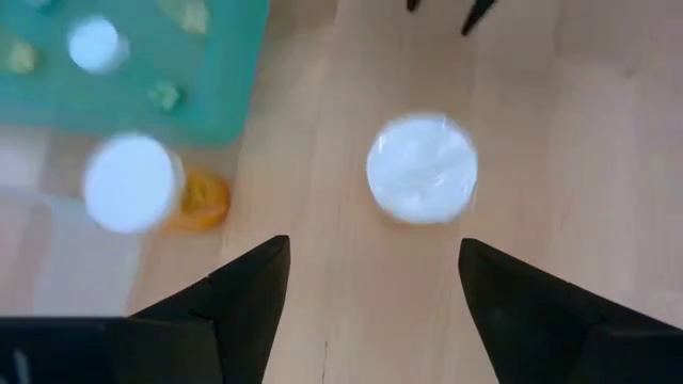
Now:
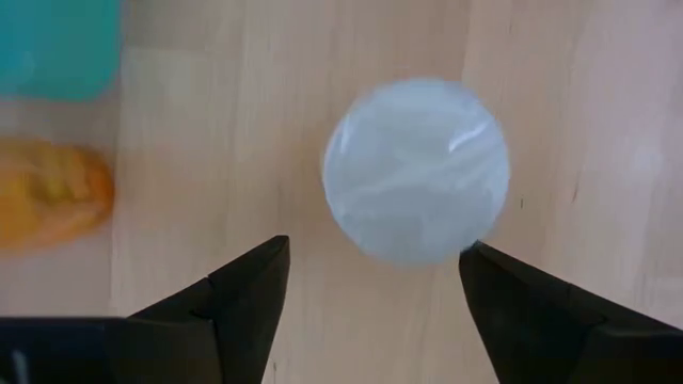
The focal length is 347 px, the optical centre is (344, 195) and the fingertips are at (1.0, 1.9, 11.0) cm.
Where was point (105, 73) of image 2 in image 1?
[235, 129]
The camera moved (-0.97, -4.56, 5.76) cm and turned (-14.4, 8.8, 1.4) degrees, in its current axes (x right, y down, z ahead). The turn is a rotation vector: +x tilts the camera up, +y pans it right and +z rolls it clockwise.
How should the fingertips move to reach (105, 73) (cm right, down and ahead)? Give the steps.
Same point in image 1: (235, 129)
Lens distortion: small
Without the rotation = (235, 129) rotated by (14.4, -8.8, -1.4) degrees = (157, 28)
Disparity in x = 157 - 105 = 52 px
Pixels from centre = 157 - 344 = -187 px
Depth = (focal length · move right - pixels from centre · move ahead) / disparity = (347 · (-0.97) - (-187) · 5.76) / 52 = (-336.59 - (-1077.12)) / 52 = 740.53 / 52 = 14.2 cm
Right of the camera ≈ -9.9 cm
Down from the camera ≈ -5.1 cm
From the fingertips = (right, down, depth) - fingertips = (-9.9, -5.1, 14.2) - (1.0, 1.9, 11.0) = (-10.9, -7.0, 3.2) cm
Between the fingers? no
